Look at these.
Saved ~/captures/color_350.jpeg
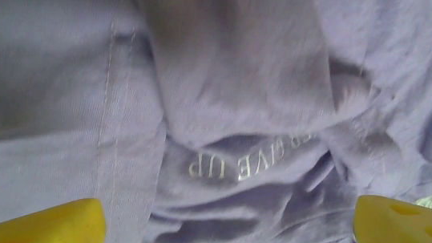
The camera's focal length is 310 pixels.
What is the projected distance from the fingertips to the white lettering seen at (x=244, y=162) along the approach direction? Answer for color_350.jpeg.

6.5 centimetres

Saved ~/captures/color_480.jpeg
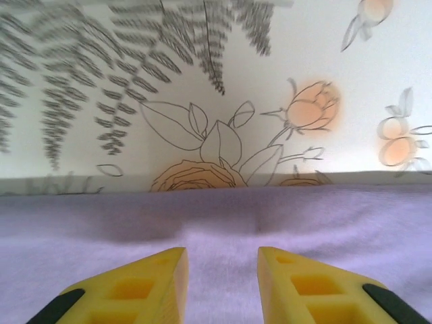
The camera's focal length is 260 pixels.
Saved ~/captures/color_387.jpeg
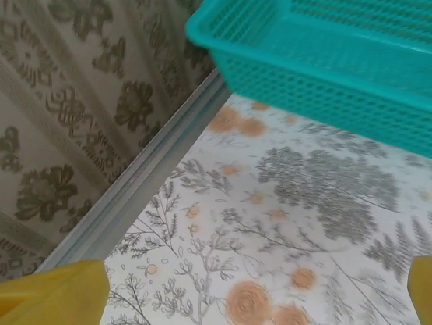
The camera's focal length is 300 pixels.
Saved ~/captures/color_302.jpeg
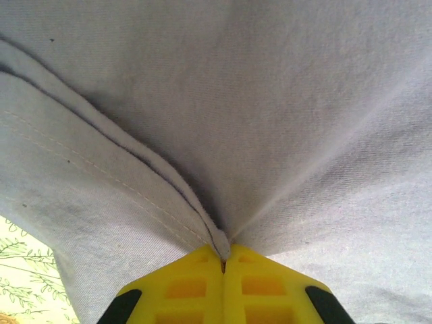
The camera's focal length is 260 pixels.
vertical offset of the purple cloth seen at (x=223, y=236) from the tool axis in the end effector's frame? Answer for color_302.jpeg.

up by 0.7 centimetres

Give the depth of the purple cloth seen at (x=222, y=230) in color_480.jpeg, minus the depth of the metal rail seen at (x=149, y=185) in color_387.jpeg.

-24.1 centimetres

